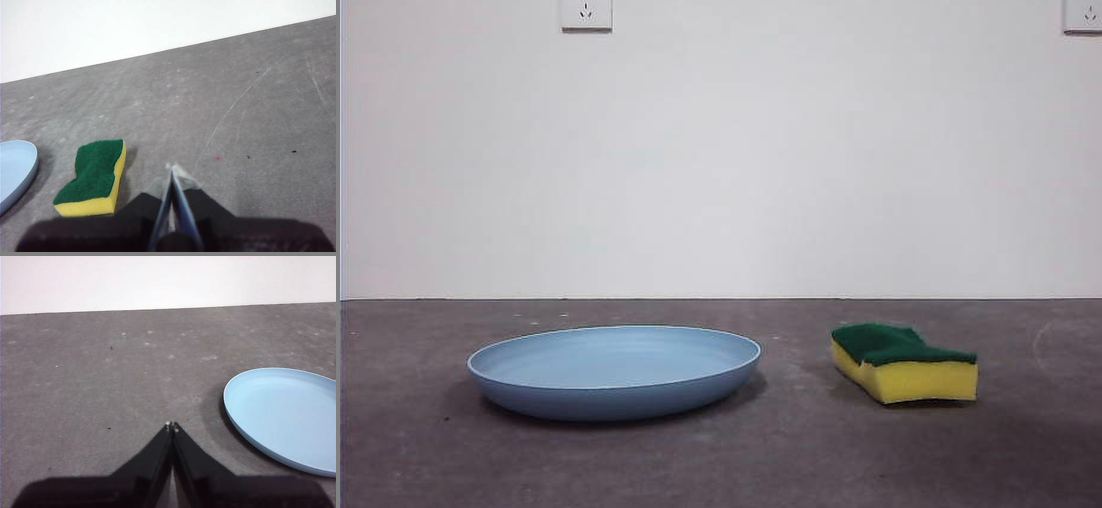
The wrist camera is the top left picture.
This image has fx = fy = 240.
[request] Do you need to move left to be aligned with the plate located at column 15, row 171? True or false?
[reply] true
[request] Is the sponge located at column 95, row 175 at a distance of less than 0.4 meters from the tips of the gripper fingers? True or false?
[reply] true
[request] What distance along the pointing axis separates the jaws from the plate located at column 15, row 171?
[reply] About 204 millimeters.
